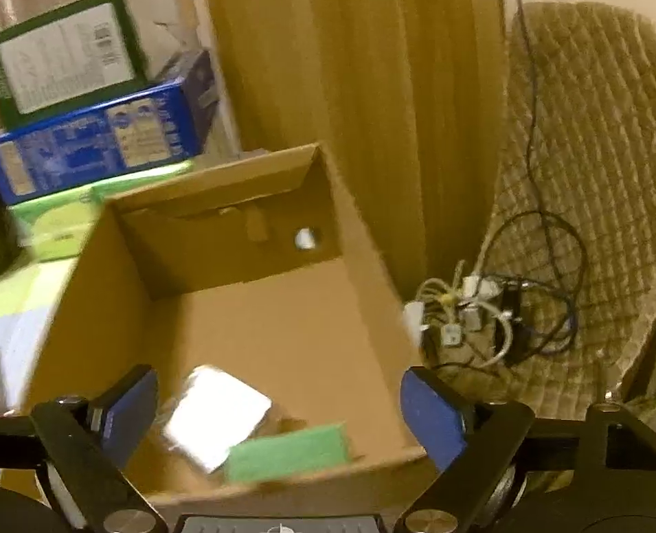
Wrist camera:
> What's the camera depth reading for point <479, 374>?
0.75 metres
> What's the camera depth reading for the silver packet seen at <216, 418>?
0.33 metres
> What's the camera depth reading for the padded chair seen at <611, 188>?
0.58 metres
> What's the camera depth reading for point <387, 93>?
0.80 metres
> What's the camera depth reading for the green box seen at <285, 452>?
0.21 metres
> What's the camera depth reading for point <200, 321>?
0.47 metres
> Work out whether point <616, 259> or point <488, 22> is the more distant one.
Point <488, 22>
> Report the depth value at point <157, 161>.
0.55 metres
